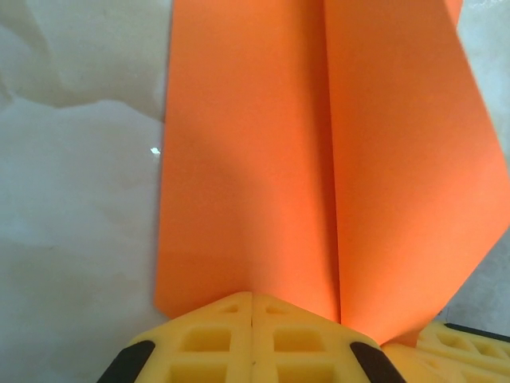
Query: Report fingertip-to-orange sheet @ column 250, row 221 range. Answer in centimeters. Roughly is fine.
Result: 3 cm
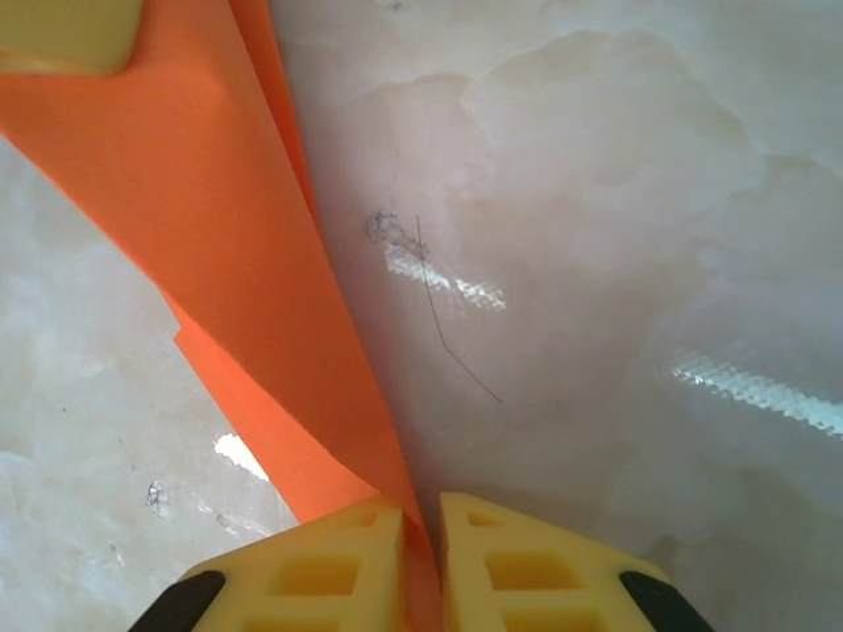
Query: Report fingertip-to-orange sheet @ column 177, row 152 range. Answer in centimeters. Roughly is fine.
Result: 7 cm
